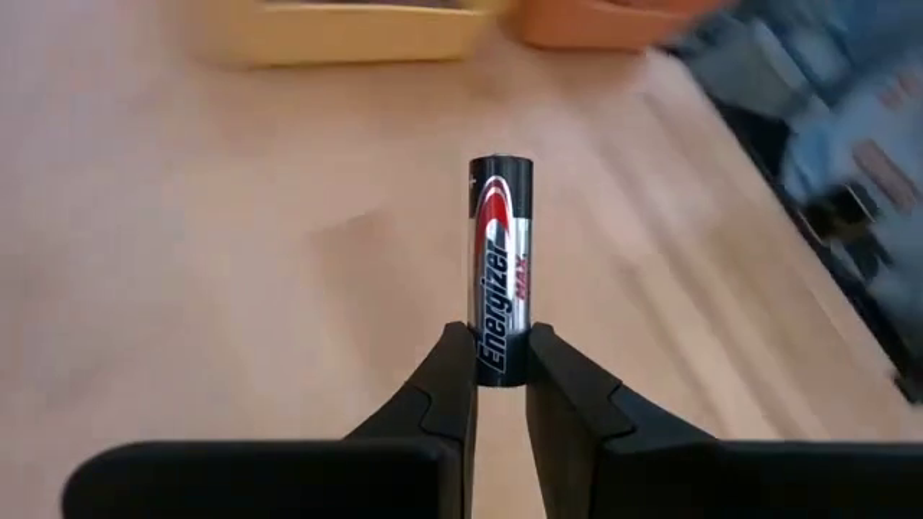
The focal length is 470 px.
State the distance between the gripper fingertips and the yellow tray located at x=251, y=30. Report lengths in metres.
0.226
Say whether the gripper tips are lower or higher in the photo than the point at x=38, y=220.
Lower.
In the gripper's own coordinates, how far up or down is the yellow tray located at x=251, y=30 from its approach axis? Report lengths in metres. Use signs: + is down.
-0.087
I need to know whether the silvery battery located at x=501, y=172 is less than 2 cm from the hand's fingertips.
Nope.
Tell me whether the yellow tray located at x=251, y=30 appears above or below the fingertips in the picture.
Above.
